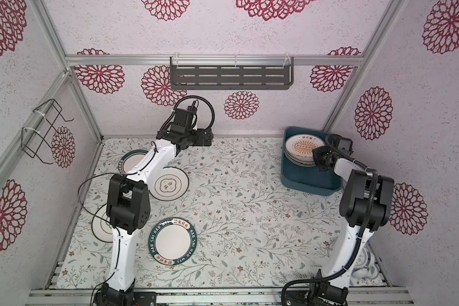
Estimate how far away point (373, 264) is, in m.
0.811
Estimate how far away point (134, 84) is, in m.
1.056
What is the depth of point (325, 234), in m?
0.910
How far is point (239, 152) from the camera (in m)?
1.185
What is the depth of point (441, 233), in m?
0.678
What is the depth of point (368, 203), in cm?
52.6
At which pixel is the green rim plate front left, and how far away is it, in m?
(172, 248), 0.868 m
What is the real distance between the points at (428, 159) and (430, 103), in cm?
16.7
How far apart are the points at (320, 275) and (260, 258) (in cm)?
21.9
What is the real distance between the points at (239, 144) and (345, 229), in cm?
68.0
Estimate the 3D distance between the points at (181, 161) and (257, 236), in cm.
48.4
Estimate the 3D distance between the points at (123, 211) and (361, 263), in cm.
79.7
